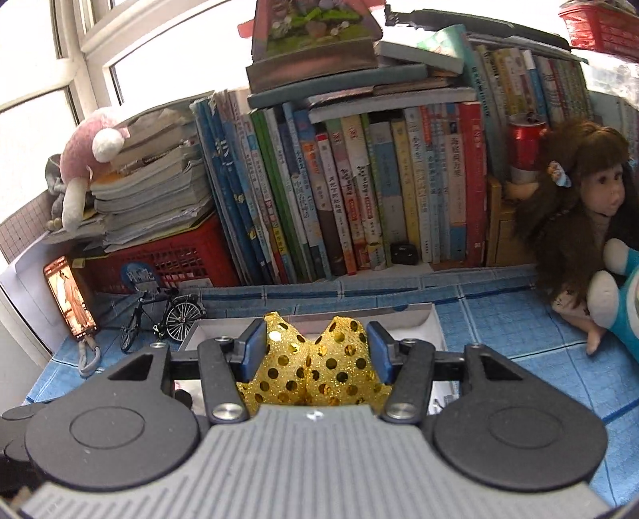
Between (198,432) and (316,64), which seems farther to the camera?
(316,64)

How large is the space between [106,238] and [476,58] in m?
0.593

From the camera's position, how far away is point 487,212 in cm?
34.3

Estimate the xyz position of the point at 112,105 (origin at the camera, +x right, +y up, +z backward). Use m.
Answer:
(-0.488, 0.357, -0.515)

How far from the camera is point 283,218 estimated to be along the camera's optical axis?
406mm

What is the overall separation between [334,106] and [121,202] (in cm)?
31.9

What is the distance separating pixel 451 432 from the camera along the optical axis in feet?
0.151

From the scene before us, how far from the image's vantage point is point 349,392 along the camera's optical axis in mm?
118

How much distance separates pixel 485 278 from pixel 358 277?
0.182 metres

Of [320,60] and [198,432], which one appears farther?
[320,60]

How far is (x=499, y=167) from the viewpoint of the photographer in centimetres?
31.9

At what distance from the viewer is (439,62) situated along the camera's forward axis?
0.269 m

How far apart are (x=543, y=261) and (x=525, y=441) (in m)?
0.332

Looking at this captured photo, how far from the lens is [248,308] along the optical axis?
0.414m

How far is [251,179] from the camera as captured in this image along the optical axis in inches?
14.06

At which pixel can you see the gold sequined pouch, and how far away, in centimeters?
(315, 367), 12.3 centimeters

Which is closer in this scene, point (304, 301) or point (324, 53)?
point (324, 53)

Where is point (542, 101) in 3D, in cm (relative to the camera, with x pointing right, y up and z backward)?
(31.6, 21.5, -28.5)
